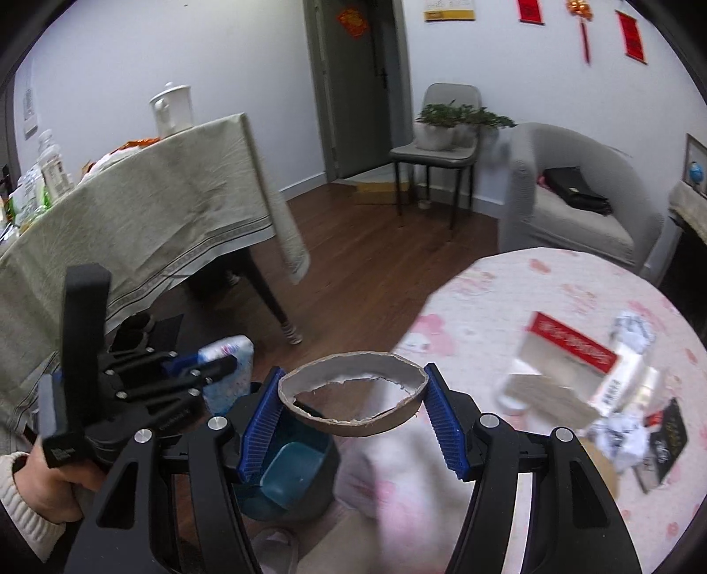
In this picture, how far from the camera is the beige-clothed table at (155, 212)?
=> 0.386 meters.
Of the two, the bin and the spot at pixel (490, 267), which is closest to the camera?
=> The spot at pixel (490, 267).
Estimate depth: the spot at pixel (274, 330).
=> 0.977 meters.
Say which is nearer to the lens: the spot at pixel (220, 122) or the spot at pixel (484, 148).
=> The spot at pixel (220, 122).
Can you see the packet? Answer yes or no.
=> Yes.
